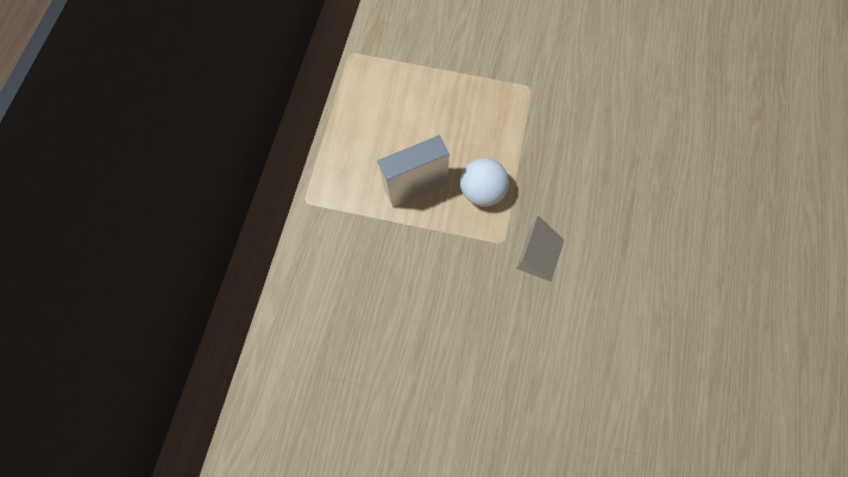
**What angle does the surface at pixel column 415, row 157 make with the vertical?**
90°

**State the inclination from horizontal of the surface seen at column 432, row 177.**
90°

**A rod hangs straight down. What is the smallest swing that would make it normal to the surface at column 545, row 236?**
50°

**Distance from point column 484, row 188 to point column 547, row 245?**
11.5 cm

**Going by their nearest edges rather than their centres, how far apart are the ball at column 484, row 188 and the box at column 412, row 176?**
1.8 cm

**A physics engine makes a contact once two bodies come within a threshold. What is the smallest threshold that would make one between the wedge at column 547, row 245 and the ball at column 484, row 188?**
5.3 cm

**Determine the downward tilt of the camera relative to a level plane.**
76°

